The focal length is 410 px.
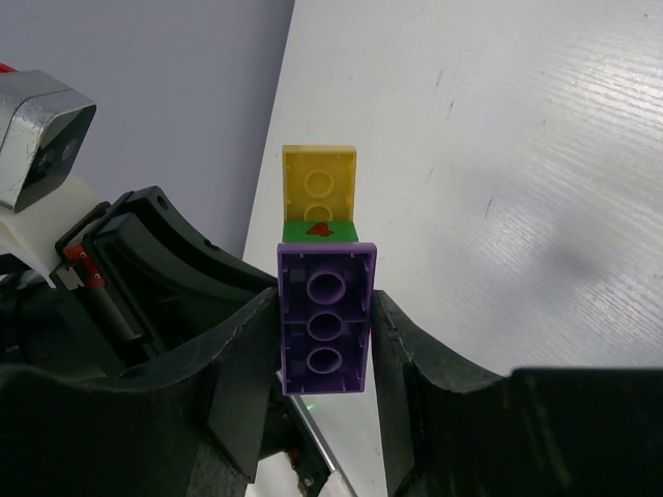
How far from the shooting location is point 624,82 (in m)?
0.224

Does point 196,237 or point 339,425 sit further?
point 339,425

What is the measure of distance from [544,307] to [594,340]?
0.115 feet

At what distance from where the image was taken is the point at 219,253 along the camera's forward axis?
0.697 feet

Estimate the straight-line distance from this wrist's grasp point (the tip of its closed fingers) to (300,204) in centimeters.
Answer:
3.8

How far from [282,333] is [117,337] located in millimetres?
79

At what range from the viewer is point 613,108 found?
0.752 feet

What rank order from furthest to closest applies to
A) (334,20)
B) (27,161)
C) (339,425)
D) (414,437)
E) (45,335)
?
(339,425) → (334,20) → (45,335) → (27,161) → (414,437)

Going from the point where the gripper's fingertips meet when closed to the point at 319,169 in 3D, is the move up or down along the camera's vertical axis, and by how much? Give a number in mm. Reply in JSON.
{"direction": "up", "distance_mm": 48}

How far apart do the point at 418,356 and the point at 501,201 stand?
0.238 m

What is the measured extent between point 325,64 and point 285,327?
388mm

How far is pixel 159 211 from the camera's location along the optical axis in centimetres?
19.2

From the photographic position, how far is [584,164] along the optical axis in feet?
0.801

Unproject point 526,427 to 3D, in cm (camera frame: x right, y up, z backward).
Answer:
(1.4, -1.4, -3.1)

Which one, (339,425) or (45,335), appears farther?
(339,425)

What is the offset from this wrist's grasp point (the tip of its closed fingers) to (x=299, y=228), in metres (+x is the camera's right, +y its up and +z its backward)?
(-0.010, 0.025, -0.003)

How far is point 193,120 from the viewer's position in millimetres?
573

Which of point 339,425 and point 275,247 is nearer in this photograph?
point 339,425

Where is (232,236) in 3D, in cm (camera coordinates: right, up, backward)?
(-19.0, 1.7, -72.4)

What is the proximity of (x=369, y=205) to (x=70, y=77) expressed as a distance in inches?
15.10

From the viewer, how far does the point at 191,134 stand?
582mm

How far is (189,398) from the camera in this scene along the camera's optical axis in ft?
0.201

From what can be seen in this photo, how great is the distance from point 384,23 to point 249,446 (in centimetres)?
38.0

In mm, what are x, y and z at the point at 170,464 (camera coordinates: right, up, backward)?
(-25, -33, -60)

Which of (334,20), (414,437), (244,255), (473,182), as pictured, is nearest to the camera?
(414,437)

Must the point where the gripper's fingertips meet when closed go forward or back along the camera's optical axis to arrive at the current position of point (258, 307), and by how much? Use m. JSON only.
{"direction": "back", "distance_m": 0.031}

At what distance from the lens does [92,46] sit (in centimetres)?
46.5
